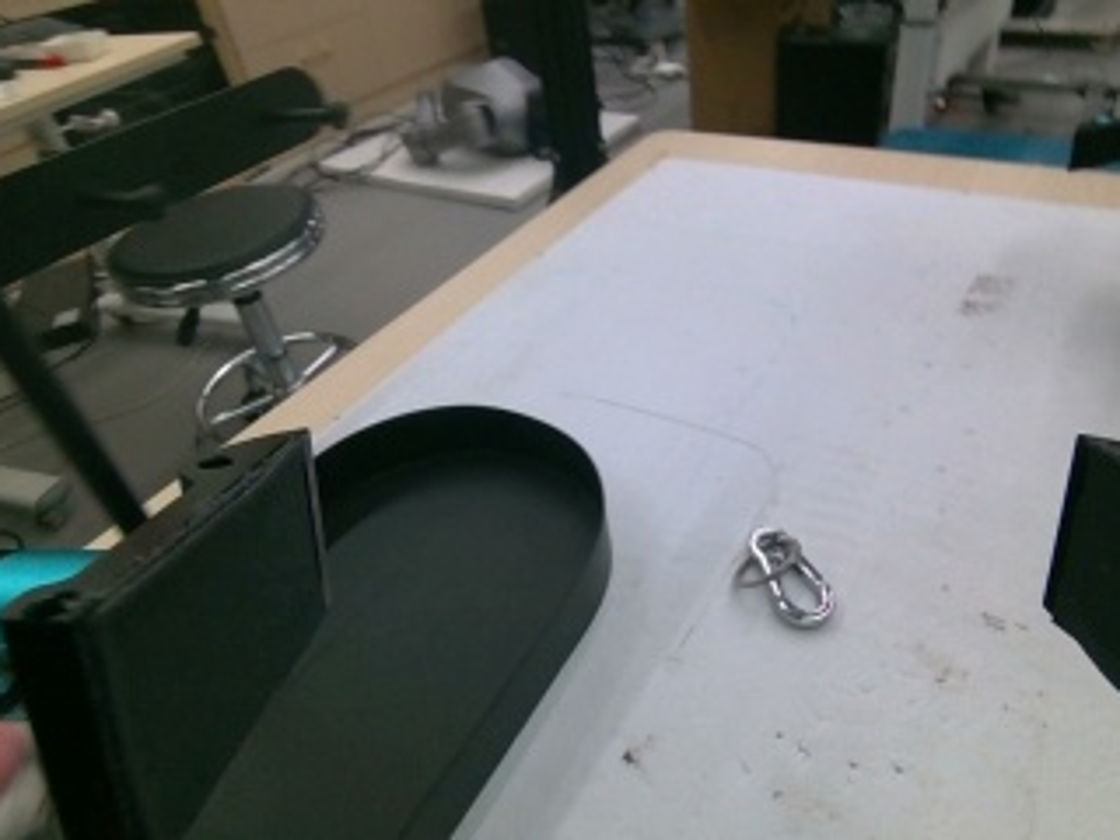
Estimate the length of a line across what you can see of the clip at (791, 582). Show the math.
Physical size: about 4.0 cm
Edge pixels: (750, 547), (831, 615)
Size in pixels = sqrt((831 - 750)^2 + (615 - 547)^2) = 106 px
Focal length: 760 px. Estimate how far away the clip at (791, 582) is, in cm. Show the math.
Depth = focal length * physical size / size in pixels = 760 * 4.0 / 106 = 28.7 cm
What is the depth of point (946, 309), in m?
0.447
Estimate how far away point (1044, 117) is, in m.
2.185
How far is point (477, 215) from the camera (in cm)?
217.9
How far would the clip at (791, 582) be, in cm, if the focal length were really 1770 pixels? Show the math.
Depth = focal length * physical size / size in pixels = 1770 * 4.0 / 106 = 66.8 cm
